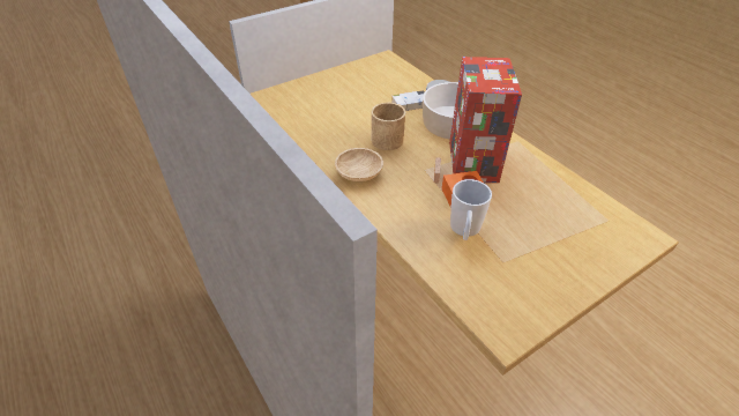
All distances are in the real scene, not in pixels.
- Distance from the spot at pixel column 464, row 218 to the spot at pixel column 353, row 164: 13.3 inches
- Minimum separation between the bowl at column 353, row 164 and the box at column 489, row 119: 6.7 inches
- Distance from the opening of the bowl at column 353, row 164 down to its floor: 1.1 inches
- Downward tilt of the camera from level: 44 degrees
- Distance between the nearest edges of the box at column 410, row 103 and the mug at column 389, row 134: 2.7 inches
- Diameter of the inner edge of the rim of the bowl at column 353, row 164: 4.2 inches
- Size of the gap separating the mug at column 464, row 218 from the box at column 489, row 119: 4.1 inches
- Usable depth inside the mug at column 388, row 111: 3.4 inches
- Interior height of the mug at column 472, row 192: 3.7 inches
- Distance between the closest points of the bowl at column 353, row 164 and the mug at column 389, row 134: 1.9 inches
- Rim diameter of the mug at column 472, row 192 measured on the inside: 2.9 inches
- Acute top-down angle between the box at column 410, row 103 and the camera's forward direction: 73 degrees
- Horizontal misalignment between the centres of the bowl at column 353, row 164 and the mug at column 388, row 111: 5.9 inches
